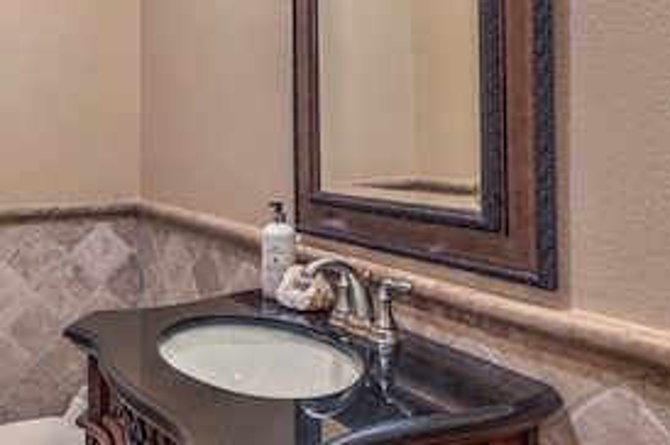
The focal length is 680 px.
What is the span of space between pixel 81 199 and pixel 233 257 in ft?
2.22

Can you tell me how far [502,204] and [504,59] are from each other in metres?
0.21

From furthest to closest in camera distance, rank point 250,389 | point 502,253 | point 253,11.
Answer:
point 253,11 > point 250,389 > point 502,253

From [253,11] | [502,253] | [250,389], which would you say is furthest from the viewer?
[253,11]

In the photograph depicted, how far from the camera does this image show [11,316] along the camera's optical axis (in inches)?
76.9

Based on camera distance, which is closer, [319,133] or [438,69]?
[438,69]

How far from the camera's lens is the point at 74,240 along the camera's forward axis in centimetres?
206

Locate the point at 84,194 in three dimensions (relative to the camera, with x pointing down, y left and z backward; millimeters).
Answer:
(-87, 805, -2084)

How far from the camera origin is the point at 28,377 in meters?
2.01

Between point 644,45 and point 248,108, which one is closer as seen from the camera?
point 644,45

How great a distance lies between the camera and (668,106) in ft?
2.95

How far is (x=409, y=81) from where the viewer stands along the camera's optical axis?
127 cm

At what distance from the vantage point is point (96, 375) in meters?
1.22

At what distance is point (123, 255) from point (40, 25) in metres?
0.78

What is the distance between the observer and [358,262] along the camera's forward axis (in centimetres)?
135

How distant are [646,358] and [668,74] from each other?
337 millimetres

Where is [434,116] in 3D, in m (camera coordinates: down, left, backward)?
(-0.19, -0.16, -1.22)

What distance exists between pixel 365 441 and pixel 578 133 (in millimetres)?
490

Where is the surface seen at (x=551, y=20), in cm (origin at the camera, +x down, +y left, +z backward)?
(-28, -28, -99)

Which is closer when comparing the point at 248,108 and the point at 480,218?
the point at 480,218

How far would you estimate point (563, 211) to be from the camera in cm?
102

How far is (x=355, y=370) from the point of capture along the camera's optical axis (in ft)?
3.74

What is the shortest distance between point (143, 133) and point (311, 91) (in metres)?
0.93
